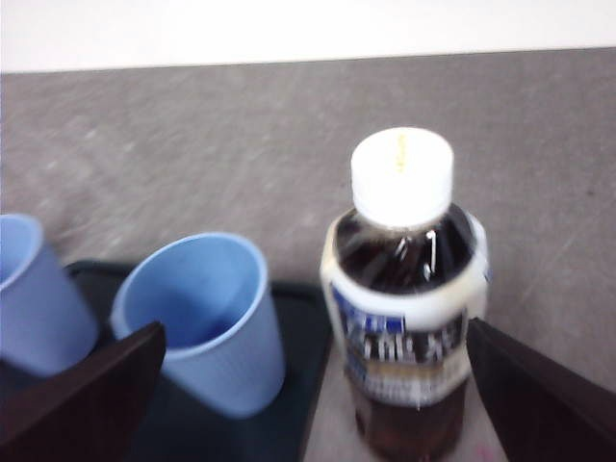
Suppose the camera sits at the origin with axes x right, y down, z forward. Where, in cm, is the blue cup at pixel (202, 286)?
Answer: (-7.3, 3.7, 28.2)
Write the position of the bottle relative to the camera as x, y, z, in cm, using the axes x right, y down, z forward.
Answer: (2.9, 1.0, 14.0)
